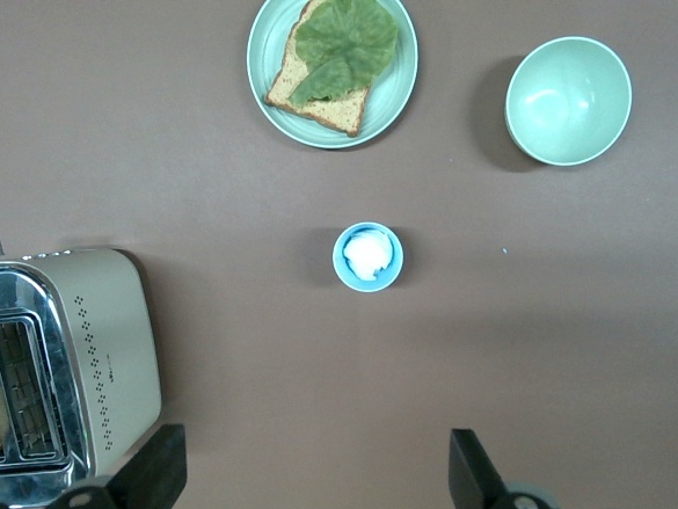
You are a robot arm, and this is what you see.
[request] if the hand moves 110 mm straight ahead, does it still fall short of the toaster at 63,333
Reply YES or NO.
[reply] YES
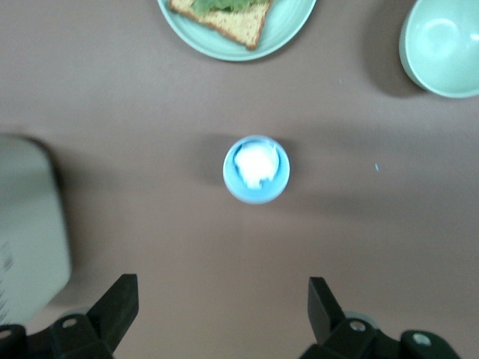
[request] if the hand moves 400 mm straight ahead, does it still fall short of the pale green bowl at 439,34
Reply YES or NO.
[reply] NO
